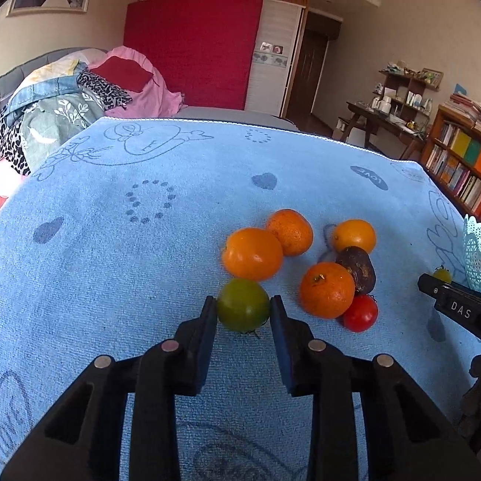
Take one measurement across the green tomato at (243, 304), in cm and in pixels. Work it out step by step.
Real span: about 3.0 cm
Endpoints: (243, 278), (243, 333)
Span in pixels = 333 - 278 = 55 px
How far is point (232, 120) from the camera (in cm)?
162.5
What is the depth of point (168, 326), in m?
0.13
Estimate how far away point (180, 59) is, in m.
2.04
